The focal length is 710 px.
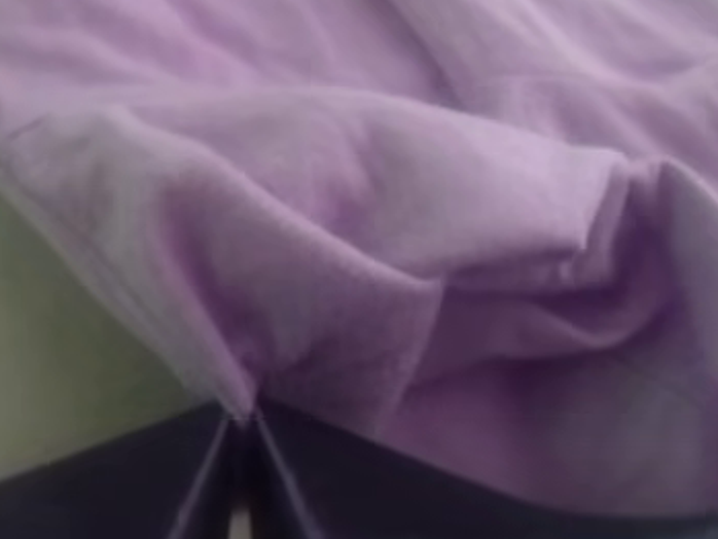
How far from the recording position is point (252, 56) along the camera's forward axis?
0.142 meters

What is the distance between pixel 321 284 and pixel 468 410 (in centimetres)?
4.2

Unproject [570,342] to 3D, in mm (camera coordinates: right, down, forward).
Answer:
(40, 14, 128)

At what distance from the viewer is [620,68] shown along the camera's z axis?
170 mm

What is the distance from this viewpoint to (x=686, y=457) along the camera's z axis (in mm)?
127

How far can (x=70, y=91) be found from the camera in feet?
0.371

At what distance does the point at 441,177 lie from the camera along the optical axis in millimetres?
116

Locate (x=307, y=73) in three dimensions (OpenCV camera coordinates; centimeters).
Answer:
(-1.0, -4.1, 14.5)

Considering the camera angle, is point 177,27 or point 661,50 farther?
point 661,50

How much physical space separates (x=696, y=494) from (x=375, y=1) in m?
0.129

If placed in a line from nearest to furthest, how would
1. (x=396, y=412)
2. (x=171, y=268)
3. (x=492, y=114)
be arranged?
(x=171, y=268) < (x=396, y=412) < (x=492, y=114)

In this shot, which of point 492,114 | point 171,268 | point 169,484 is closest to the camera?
point 169,484

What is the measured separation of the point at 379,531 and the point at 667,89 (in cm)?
14.1

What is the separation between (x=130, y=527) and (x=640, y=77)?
0.167m

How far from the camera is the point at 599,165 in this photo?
0.432 ft

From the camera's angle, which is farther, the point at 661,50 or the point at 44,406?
the point at 661,50

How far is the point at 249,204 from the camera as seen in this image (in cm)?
10.0

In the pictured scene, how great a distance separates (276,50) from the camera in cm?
14.5

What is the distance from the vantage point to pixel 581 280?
127mm

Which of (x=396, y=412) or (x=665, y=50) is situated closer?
(x=396, y=412)

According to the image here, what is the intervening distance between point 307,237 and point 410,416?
41mm

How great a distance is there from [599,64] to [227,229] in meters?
0.114

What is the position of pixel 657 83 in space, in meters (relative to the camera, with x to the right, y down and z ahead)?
(0.074, -0.044, 0.158)
